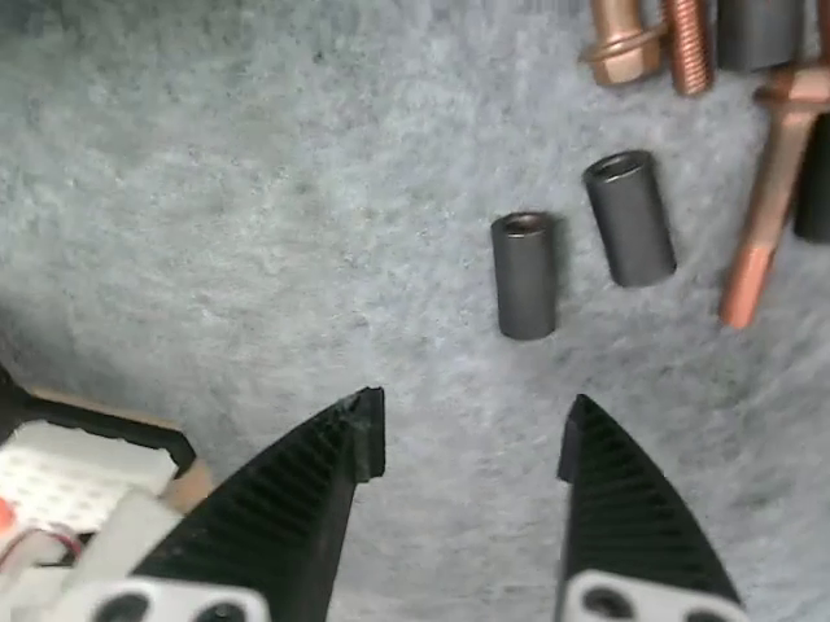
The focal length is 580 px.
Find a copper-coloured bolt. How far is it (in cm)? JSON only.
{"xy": [796, 93], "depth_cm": 13.6}
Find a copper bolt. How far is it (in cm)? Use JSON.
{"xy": [693, 39], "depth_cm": 13.8}
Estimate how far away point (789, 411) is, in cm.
19.7
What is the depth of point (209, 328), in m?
0.195
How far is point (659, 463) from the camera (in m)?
0.211
